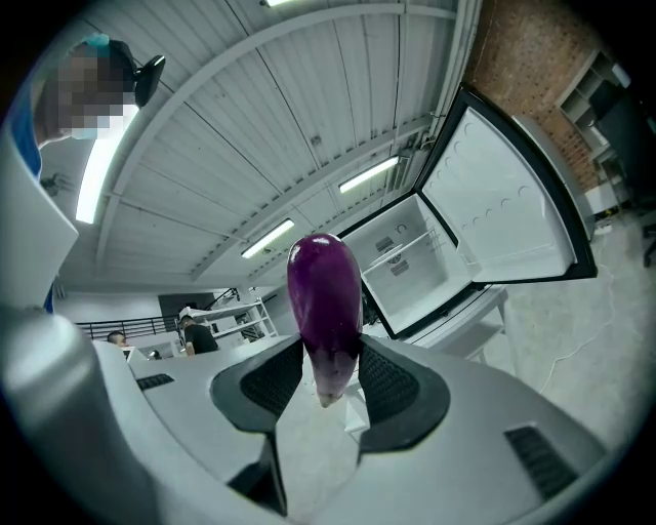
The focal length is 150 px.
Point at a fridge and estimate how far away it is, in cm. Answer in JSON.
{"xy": [410, 263], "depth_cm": 72.6}
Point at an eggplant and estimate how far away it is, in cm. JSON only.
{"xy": [323, 292], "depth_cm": 8.7}
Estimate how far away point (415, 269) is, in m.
0.716
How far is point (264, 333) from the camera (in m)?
3.595
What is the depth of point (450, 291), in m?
0.529
